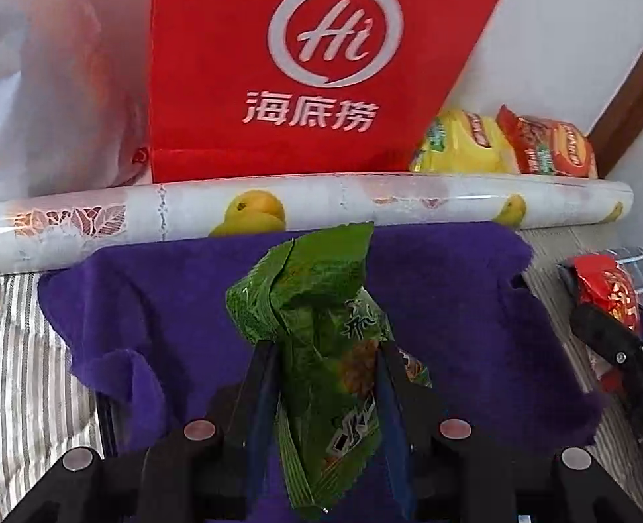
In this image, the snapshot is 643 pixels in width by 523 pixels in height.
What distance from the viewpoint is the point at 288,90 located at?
0.838ft

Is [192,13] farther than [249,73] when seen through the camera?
No

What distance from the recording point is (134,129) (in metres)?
0.296

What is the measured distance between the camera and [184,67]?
219 millimetres

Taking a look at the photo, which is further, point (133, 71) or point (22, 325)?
point (133, 71)

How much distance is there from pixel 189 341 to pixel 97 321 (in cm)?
6.2

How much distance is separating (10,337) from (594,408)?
0.432m

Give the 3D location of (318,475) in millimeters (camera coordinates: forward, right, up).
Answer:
(111, -1, -65)

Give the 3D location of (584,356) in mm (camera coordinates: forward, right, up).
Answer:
(339, 263, -97)

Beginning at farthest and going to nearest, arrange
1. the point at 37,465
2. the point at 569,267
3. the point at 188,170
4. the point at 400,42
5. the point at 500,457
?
the point at 569,267 → the point at 188,170 → the point at 400,42 → the point at 37,465 → the point at 500,457

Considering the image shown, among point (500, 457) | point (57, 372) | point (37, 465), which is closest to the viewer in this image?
point (500, 457)

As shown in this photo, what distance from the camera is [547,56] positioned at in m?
0.433

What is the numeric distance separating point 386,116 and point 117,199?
201 mm

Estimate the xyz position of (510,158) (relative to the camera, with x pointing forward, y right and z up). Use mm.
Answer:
(434, 223, 121)

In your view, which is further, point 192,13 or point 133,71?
point 133,71

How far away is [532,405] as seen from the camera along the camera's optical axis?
0.276 m

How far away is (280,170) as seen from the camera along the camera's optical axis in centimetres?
31.5

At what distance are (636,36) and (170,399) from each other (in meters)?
0.749

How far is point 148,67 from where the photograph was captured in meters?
0.212

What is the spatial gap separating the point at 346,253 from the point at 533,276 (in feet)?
1.130

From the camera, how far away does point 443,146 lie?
382mm

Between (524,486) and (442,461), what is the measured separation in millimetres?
18

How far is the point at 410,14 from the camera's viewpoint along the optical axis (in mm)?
220
